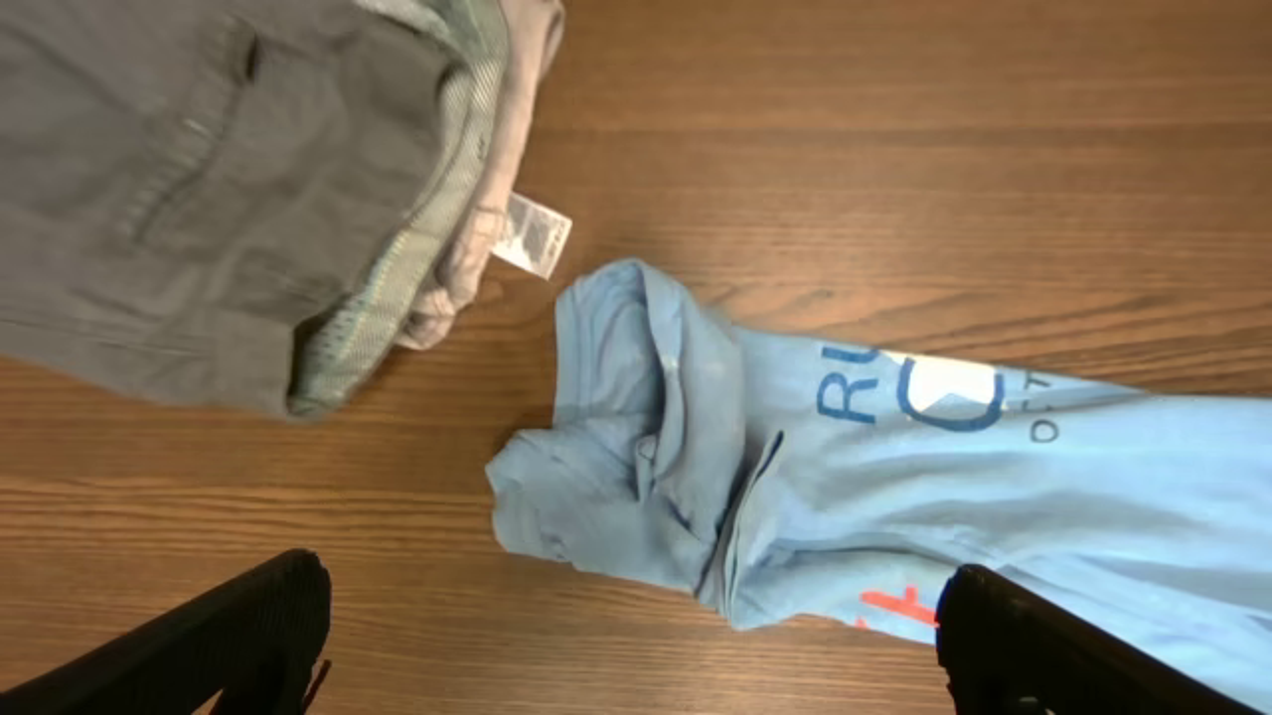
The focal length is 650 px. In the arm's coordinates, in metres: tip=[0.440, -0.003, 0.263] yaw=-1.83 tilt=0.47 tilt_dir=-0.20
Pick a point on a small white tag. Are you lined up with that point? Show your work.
Small white tag: at (537, 227)
Going straight down, the gripper lands at: (649, 433)
Offset right in the image ≈ -0.065 m
Offset up in the image ≈ 0.111 m
Image right, in the arm's axes = (cos(yaw), sin(yaw)) = (cos(-1.83), sin(-1.83)) = (-0.256, -0.967)
Image up, in the arm's axes = (-sin(yaw), cos(yaw)) = (0.967, -0.256)
Move = offset right × image right + offset up × image up = -0.065 × (-0.256, -0.967) + 0.111 × (0.967, -0.256) = (0.124, 0.034) m
Goal = tip + move = (0.440, -0.003) + (0.124, 0.034) = (0.564, 0.031) m
Length of the move = √(0.124² + 0.034²) = 0.129 m
Lined up (within 0.02 m)? 0.129 ≥ 0.02, so no
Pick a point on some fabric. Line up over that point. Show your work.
Fabric: at (770, 473)
Going straight down, the gripper lands at: (649, 433)
Offset right in the image ≈ 0.054 m
Offset up in the image ≈ -0.014 m
Image right, in the arm's axes = (cos(yaw), sin(yaw)) = (cos(-1.83), sin(-1.83)) = (-0.256, -0.967)
Image up, in the arm's axes = (-sin(yaw), cos(yaw)) = (0.967, -0.256)
Move = offset right × image right + offset up × image up = 0.054 × (-0.256, -0.967) + (-0.014) × (0.967, -0.256) = (-0.027, -0.049) m
Goal = tip + move = (0.440, -0.003) + (-0.027, -0.049) = (0.413, -0.052) m
Length of the move = √((-0.027)² + (-0.049)²) = 0.056 m
Lined up before moving (within 0.02 m)? 0.056 ≥ 0.02, so no
